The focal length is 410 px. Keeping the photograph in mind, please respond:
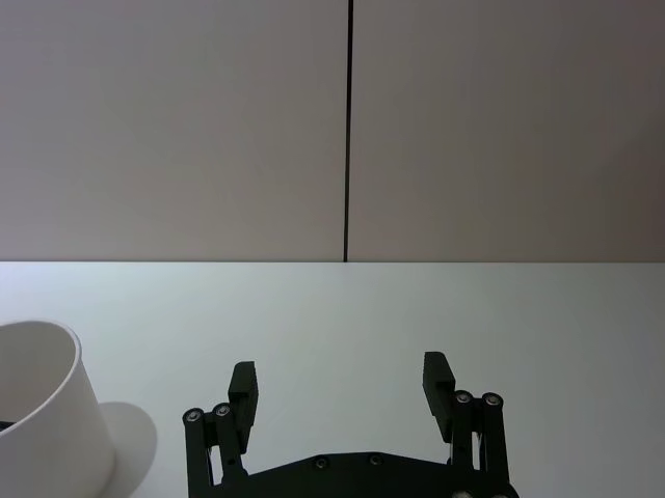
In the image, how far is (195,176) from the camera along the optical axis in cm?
42.3

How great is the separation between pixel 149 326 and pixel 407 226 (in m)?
0.288

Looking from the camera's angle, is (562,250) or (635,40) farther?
(562,250)

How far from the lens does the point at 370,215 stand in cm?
44.5

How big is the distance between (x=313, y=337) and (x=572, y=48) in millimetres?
337

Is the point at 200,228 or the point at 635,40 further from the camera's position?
the point at 200,228

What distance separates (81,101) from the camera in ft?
1.241

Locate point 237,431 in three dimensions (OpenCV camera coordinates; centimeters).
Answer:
(-3.2, 6.3, 14.0)

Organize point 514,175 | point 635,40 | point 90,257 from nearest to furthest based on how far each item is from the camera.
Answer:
point 635,40, point 514,175, point 90,257

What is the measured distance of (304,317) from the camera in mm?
416

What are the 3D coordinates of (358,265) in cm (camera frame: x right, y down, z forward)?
(3.2, 1.8, 47.9)

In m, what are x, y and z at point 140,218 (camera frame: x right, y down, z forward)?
(-0.213, -0.035, 0.457)

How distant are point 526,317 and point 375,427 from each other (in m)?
0.199

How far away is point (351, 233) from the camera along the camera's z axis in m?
0.461

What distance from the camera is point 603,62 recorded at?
0.338 metres

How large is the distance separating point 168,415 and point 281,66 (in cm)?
31.0

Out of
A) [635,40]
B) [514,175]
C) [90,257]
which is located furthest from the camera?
[90,257]

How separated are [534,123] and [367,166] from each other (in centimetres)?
15.9

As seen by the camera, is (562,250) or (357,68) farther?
(562,250)

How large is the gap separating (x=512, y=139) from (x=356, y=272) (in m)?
0.211

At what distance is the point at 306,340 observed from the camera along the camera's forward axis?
0.393 metres

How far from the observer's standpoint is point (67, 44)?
1.145 feet

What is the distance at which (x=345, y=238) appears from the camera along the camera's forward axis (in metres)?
0.465
